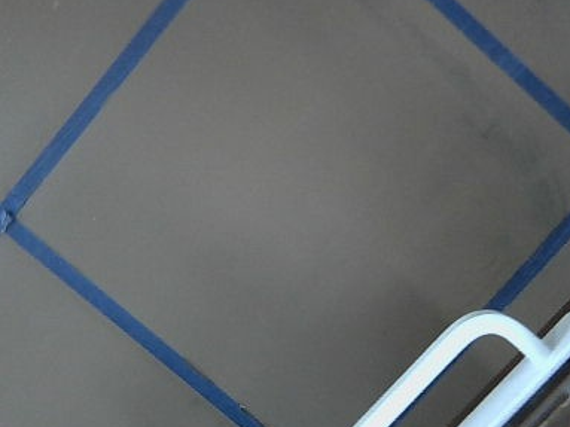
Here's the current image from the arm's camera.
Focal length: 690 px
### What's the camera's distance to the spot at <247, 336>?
38.9 centimetres

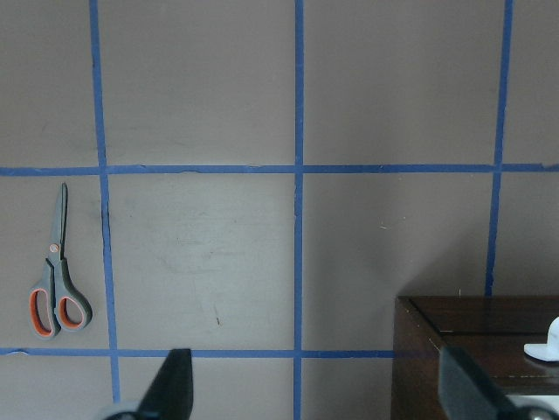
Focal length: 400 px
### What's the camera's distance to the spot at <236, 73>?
48.3 centimetres

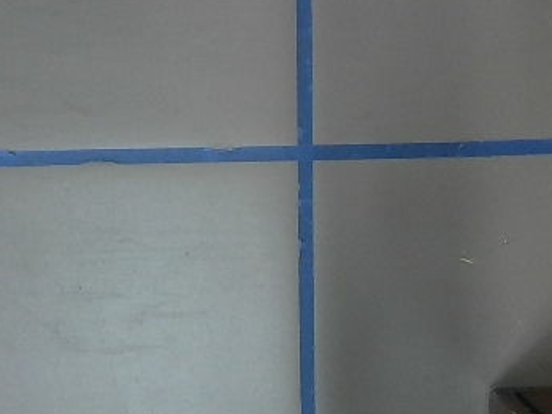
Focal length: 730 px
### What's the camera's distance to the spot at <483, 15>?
47.3 centimetres

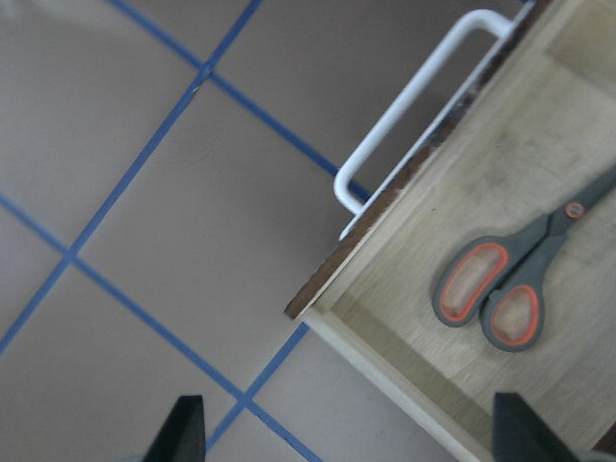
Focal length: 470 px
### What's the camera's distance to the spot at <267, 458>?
48.6 centimetres

